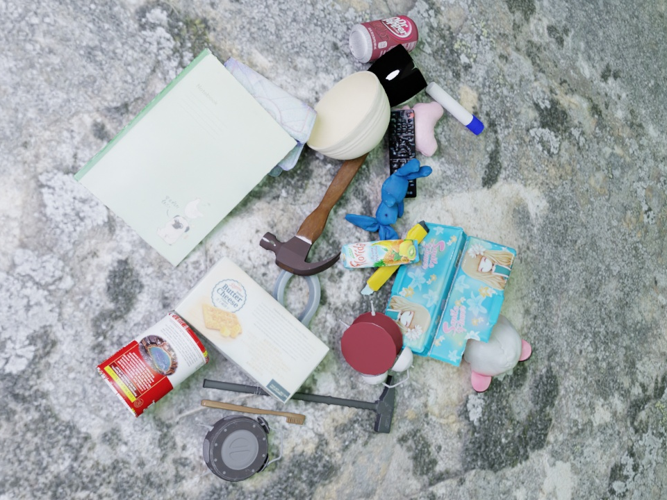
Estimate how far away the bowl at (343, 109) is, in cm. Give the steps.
Edge pixels: (350, 74), (349, 159)
Actual size ≈ 13.5 cm
Apparent size = sqrt((350 - 349)^2 + (159 - 74)^2) = 85 px
Focal length ≈ 640 px
Distance = focal length * actual size / apparent size = 640 * 13.5 / 85 = 101.6 cm
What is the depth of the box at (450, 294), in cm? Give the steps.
Edge pixels: (459, 227), (416, 353)
Actual size ≈ 22.4 cm
Apparent size = sqrt((459 - 416)^2 + (353 - 227)^2) = 133 px
Distance = focal length * actual size / apparent size = 640 * 22.4 / 133 = 107.8 cm
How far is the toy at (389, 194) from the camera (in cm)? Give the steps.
Edge pixels: (413, 158), (371, 232)
Actual size ≈ 14.0 cm
Apparent size = sqrt((413 - 371)^2 + (232 - 158)^2) = 85 px
Distance = focal length * actual size / apparent size = 640 * 14.0 / 85 = 105.4 cm
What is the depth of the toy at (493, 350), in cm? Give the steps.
Edge pixels: (472, 387), (528, 342)
Actual size ≈ 12.9 cm
Apparent size = sqrt((528 - 472)^2 + (387 - 342)^2) = 72 px
Distance = focal length * actual size / apparent size = 640 * 12.9 / 72 = 114.7 cm
